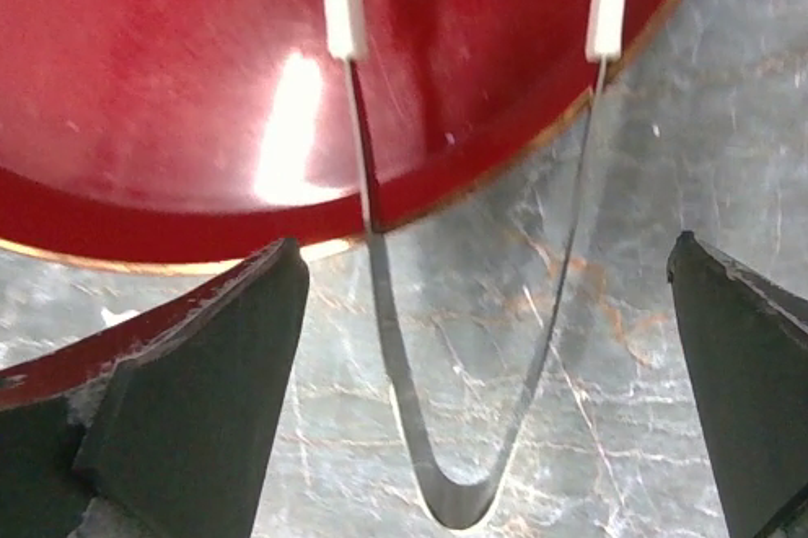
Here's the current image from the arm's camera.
The left-right offset of the round red tray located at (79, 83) with respect to the end effector is 11.5 centimeters to the left.
Depth-wise, along the approach, the round red tray lies in front of the fingers by 6.2 centimeters.
